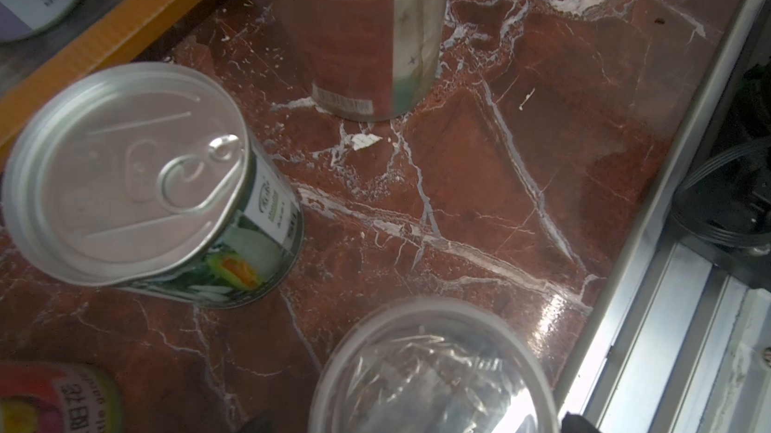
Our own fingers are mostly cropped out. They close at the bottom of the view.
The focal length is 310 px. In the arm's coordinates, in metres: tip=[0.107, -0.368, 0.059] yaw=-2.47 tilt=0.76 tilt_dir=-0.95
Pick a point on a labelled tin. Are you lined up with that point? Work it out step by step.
Labelled tin: pixel (151, 202)
Where the gripper would land if it went straight down: (414, 432)
Error right in the picture ~ -0.087 m
Error up in the picture ~ 0.066 m
Picture right, in the arm's axes = (cos(yaw), sin(yaw)) = (cos(-2.47), sin(-2.47)) = (-0.783, -0.622)
Picture up, in the arm's axes = (-sin(yaw), cos(yaw)) = (0.622, -0.783)
Move = error right * picture right + error up * picture up = -0.087 * (-0.783, -0.622) + 0.066 * (0.622, -0.783) = (0.109, 0.002) m
Goal = tip + move = (0.107, -0.368) + (0.109, 0.002) = (0.216, -0.366) m
Distance to move = sqrt(0.109**2 + 0.002**2) = 0.109 m
Lined up (within 0.02 m)? 0.109 >= 0.02, so no
